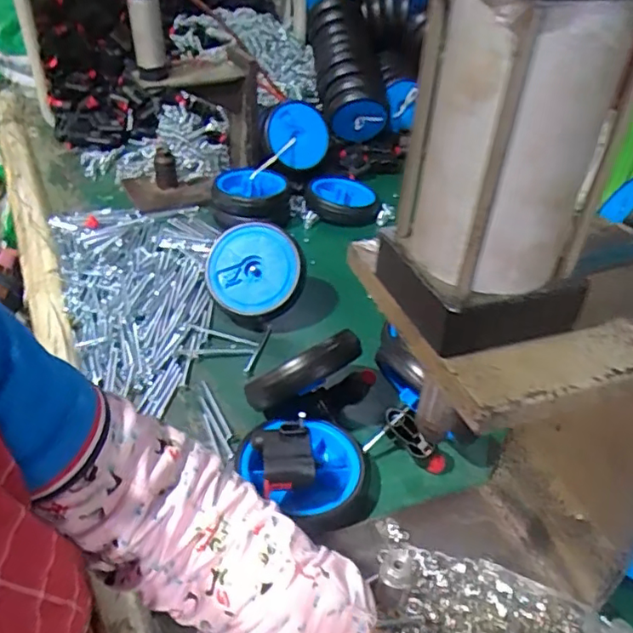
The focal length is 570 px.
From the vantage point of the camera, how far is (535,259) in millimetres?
243

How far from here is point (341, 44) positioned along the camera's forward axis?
1.253 m

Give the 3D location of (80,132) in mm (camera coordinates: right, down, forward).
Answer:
(-493, -384, 1194)

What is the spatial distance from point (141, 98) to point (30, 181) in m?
0.350

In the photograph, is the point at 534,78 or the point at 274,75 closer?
the point at 534,78

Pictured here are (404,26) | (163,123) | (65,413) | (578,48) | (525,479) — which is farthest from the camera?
(404,26)

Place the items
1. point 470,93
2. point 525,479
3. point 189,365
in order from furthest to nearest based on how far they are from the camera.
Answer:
1. point 189,365
2. point 525,479
3. point 470,93

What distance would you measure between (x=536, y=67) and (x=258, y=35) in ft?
4.082

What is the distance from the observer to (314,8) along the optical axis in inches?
52.76

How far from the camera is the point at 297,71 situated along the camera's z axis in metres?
1.293

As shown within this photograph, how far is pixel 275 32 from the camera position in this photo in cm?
131.1

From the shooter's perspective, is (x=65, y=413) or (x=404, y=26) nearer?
(x=65, y=413)

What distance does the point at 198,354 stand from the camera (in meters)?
0.719

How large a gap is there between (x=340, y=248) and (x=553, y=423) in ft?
1.876

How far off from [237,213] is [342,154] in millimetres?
326

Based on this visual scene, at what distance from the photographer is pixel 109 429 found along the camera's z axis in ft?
1.040

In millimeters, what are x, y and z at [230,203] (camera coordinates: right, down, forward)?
(-143, -189, 958)

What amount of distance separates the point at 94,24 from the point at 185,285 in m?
0.915

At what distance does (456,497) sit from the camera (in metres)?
0.562

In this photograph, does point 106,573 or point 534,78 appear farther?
point 106,573

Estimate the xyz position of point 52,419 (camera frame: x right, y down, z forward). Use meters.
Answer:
(-0.133, 0.052, 0.289)

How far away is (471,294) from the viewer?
0.817 ft

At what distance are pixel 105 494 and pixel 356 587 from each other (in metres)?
0.153
